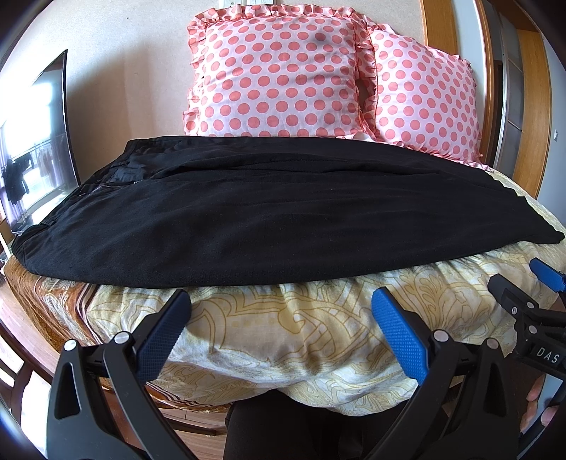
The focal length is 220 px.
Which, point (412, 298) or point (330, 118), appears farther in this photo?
point (330, 118)

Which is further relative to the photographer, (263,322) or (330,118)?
(330,118)

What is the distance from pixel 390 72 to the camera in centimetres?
42.5

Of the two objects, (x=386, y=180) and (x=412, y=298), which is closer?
(x=412, y=298)

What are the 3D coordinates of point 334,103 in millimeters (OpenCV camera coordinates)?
(129, -317, 463)

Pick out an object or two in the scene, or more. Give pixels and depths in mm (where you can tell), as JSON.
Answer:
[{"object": "screen", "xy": [35, 142]}, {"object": "bed", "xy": [318, 318], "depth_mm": 107}, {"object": "pants", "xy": [269, 216], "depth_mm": 187}]

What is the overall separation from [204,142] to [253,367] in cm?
49.1

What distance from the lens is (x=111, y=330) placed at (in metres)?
0.097

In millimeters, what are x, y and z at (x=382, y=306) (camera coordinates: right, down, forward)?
(51, 39, 97)

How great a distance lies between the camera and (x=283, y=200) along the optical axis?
0.218 m

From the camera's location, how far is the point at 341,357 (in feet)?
0.314

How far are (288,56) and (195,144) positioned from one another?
324 mm

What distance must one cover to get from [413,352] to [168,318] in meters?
0.104

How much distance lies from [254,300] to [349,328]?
0.054 meters

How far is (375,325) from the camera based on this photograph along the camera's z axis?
102 mm

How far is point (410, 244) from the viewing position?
0.152 metres

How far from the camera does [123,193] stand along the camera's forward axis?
9.64 inches

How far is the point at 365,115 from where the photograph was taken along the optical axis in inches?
20.96
